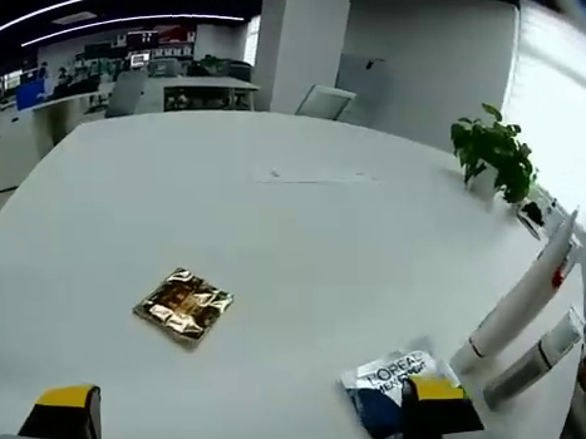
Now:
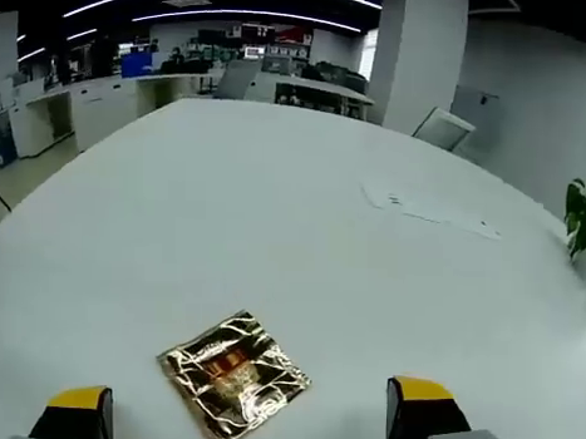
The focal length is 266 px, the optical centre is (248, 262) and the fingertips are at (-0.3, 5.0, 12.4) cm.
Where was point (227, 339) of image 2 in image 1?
[174, 285]
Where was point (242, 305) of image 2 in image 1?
[177, 265]
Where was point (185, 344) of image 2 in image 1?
[147, 297]
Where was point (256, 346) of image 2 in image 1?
[193, 285]
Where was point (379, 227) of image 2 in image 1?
[270, 198]
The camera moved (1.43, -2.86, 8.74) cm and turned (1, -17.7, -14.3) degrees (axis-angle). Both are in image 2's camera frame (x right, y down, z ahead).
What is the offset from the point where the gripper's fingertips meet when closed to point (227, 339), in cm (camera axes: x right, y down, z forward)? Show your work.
Same point in image 1: (174, 285)
Lens distortion: small
Corrected for the turn = (174, 285) rotated by (-1, 17.7, 14.3) degrees = (253, 280)
Disparity in y = 280 - 339 = -59 px
Pixels from centre = 280 - 262 = 18 px
Depth = (focal length · move down - pixels from centre · move ahead) / disparity = (266 · (-2.86) - 18 · 8.74) / (-59) = (-760.76 - 157.32) / (-59) = -918.08 / (-59) = 15.6 cm
Right of the camera ≈ -1.2 cm
Down from the camera ≈ 4.7 cm
From the fingertips = (right, down, depth) - fingertips = (-1.2, 4.7, 15.6) - (-0.3, 5.0, 12.4) = (-0.9, -0.3, 3.2) cm
If I closed now, would that point be between the fingertips? no
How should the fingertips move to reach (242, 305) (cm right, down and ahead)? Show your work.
Same point in image 1: (177, 265)
Lens distortion: small
Corrected for the turn = (177, 265) rotated by (-1, 17.7, 14.3) degrees = (261, 262)
Disparity in y = 262 - 305 = -43 px
Pixels from centre = 262 - 262 = 0 px
Depth = (focal length · move down - pixels from centre · move ahead) / disparity = (266 · (-2.86) - 0 · 8.74) / (-43) = (-760.76 - 0) / (-43) = -760.76 / (-43) = 17.7 cm
Right of the camera = (x - centre x) · depth / focal length = (242 - 248) · 17.7 / 266 = -0.4 cm
Down from the camera = (y - centre y) · depth / focal length = (305 - 262) · 17.7 / 266 = 2.9 cm
From the fingertips = (right, down, depth) - fingertips = (-0.4, 2.9, 17.7) - (-0.3, 5.0, 12.4) = (-0.1, -2.1, 5.3) cm
If I closed now, would that point be between the fingertips? no
